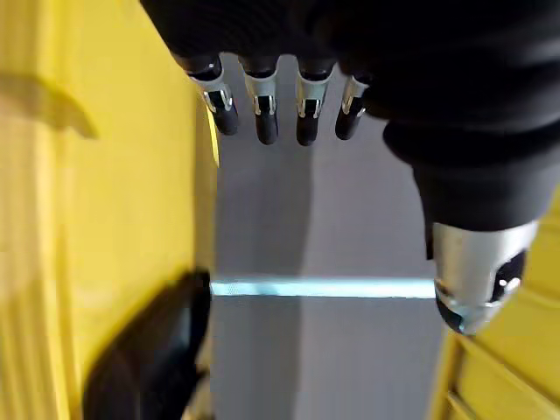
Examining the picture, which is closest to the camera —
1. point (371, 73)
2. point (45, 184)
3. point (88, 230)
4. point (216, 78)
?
point (371, 73)

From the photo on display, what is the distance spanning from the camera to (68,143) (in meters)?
0.162

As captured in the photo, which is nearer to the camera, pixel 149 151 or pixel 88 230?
pixel 88 230

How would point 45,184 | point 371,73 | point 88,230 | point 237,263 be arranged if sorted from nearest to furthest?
point 371,73 < point 45,184 < point 88,230 < point 237,263

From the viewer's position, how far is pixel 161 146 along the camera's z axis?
0.947ft

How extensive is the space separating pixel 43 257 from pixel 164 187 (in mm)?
167

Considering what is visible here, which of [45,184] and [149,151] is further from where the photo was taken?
[149,151]

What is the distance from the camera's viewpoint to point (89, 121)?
17.9 centimetres

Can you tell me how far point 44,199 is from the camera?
149 millimetres

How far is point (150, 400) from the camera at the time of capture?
23.4 centimetres

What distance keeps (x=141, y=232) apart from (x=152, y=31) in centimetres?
18.3

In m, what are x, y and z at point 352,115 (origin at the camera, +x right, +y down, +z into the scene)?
(0.040, -0.069, 0.168)

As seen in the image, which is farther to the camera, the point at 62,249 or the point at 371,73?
the point at 62,249

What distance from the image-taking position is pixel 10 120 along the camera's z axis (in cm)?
13.4

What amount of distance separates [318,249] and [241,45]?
0.721 m

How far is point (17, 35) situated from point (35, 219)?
0.295 feet

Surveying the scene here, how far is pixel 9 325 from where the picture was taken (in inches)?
5.89

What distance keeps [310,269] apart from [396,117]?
742mm

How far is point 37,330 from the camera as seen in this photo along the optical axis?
0.156m

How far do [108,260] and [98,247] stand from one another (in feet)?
0.060

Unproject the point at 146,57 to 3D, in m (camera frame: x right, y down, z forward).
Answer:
(-0.124, -0.150, 0.242)

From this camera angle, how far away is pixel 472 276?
89 millimetres

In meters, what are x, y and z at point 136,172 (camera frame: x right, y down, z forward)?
(-0.135, -0.049, 0.245)
